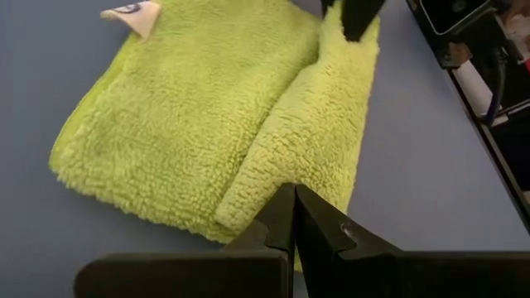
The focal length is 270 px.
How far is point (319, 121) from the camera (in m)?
0.124
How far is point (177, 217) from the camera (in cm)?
11.3
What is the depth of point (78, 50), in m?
0.125
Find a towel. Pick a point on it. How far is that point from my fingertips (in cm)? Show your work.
Where the fingertips would meet: at (292, 199), depth: about 11.0 cm
Towel: at (219, 114), depth: about 13.2 cm
Forward = object depth - fingertip depth = 13.2 - 11.0 = 2.2 cm
Right of the fingertips: about -3.3 cm
Down from the fingertips: about -3.7 cm
Total distance = sqrt(forward^2 + right^2 + down^2) = sqrt(2.2^2 + (-3.3)^2 + (-3.7)^2) = 5.4 cm
